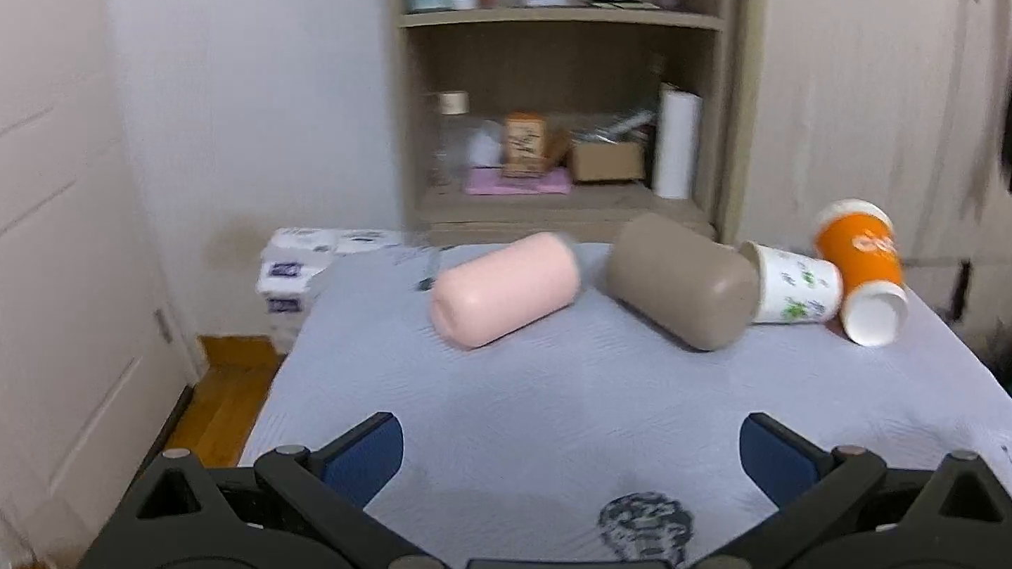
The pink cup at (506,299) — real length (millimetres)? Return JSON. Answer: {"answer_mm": 118}
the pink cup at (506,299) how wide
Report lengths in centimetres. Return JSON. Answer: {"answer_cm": 6.0}
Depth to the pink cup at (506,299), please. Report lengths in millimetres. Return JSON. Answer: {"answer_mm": 372}
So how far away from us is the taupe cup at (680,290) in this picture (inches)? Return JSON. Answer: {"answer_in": 14.5}
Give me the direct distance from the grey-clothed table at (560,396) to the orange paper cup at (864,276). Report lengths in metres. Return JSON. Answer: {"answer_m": 0.268}
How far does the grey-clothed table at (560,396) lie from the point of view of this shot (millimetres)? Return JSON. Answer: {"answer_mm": 341}
